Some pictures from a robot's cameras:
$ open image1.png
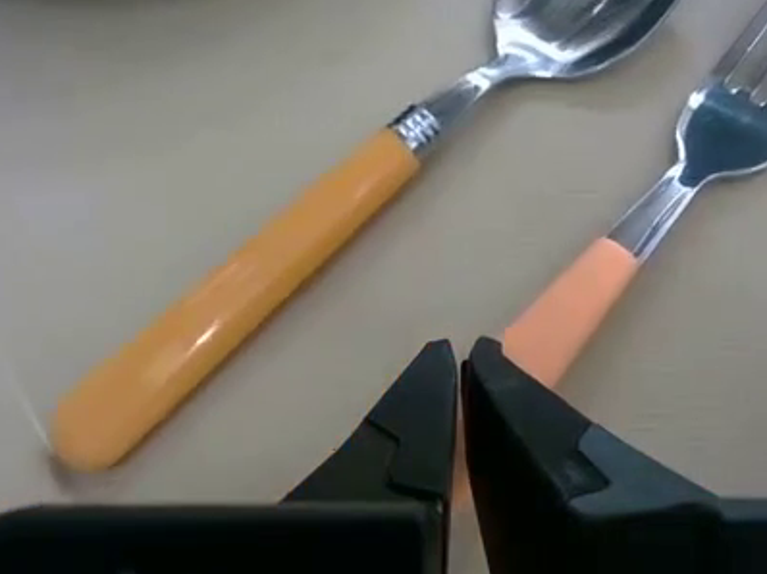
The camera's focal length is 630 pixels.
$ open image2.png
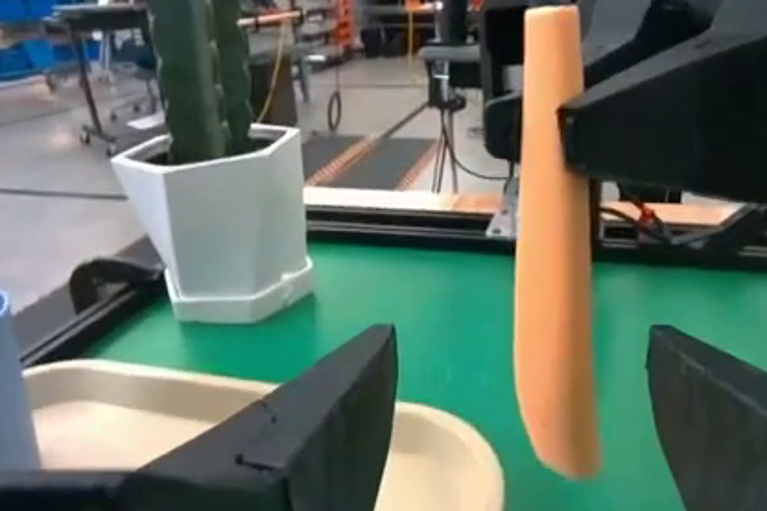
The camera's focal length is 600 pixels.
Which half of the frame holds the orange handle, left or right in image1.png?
left

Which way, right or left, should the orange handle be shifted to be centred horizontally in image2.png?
left

